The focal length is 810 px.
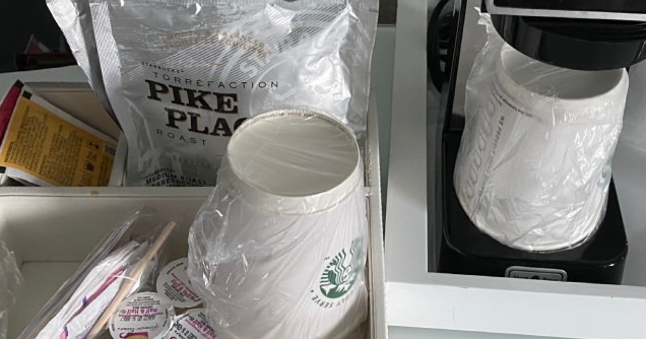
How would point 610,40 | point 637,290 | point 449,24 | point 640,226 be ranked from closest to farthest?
point 610,40 < point 637,290 < point 640,226 < point 449,24

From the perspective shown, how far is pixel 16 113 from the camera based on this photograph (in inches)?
25.3

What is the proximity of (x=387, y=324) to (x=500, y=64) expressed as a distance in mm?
193

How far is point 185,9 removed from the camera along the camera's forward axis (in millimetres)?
583

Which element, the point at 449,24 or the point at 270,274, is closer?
the point at 270,274

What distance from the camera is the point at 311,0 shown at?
582 millimetres

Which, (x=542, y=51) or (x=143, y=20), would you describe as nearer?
(x=542, y=51)

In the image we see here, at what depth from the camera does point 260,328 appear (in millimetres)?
512

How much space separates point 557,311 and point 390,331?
0.40 feet

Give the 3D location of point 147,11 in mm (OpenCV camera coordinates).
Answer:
(-127, -115, 587)

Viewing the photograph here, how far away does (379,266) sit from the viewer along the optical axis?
1.76 ft

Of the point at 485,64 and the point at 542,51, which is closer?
the point at 542,51

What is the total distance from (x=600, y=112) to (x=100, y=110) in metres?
0.42

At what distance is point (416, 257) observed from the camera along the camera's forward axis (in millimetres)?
574

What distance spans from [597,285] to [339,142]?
22 centimetres

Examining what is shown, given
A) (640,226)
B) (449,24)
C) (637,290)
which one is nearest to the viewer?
(637,290)

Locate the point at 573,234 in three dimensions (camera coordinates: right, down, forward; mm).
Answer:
(181, 47, 578)

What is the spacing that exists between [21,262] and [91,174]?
0.09 metres

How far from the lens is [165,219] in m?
0.61

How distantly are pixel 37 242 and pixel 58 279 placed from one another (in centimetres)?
3

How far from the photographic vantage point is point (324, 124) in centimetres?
50

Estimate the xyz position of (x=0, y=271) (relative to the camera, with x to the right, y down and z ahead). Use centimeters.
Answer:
(-23, 7, 59)

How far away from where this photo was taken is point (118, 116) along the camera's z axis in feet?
2.10
